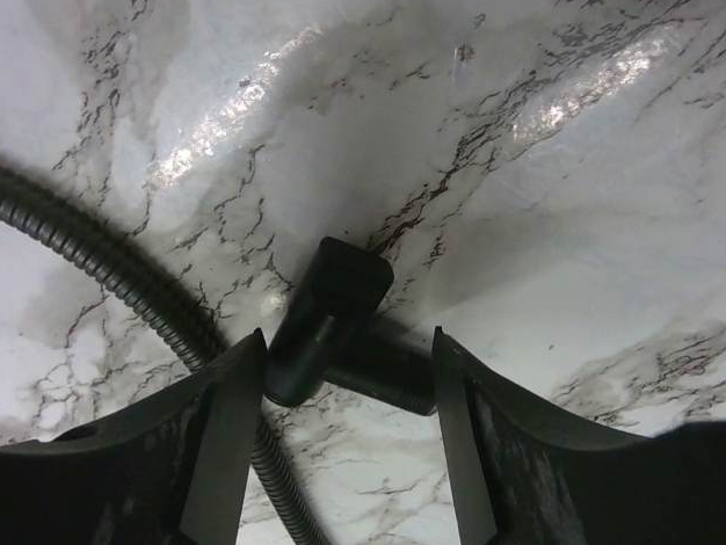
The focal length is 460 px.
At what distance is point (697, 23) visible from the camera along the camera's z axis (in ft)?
0.357

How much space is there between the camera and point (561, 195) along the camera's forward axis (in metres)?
0.135

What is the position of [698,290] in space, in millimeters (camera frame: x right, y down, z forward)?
(112, 6, 149)

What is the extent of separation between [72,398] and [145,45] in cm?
15.8

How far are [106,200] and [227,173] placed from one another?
0.141 ft

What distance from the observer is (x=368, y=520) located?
23.7 centimetres

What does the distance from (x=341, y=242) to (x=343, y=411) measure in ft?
0.285

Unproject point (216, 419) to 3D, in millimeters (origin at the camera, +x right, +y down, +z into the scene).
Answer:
(-30, 30, 94)

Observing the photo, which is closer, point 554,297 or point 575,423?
point 575,423

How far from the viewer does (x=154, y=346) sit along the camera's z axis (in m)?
0.180

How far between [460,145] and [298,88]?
0.157ft

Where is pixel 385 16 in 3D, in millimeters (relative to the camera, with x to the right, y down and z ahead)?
(6, -64, 113)

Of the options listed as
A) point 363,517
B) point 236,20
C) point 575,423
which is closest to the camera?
point 575,423

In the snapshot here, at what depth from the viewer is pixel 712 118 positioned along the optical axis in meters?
0.120

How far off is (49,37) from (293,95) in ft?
0.218

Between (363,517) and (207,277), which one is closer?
(207,277)

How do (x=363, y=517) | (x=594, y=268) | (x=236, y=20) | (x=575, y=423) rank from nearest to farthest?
(x=575, y=423), (x=236, y=20), (x=594, y=268), (x=363, y=517)

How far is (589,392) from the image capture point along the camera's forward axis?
0.582ft

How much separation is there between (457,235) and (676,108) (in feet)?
0.222

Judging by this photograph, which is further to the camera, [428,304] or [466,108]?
[428,304]

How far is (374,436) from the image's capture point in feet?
0.657

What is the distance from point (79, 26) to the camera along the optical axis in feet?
0.392

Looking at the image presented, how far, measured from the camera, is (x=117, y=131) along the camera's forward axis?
13.4 cm
